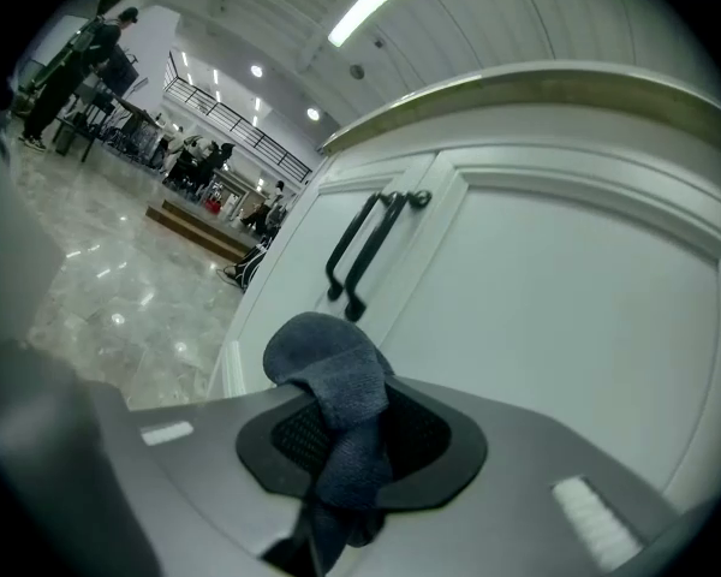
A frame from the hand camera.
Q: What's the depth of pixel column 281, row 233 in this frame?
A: 367 mm
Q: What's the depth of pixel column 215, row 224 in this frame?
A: 1734 mm
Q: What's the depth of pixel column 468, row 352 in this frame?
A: 80 mm
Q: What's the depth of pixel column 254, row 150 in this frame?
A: 4715 mm
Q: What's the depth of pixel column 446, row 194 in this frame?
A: 123 mm
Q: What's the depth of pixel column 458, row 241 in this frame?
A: 106 mm
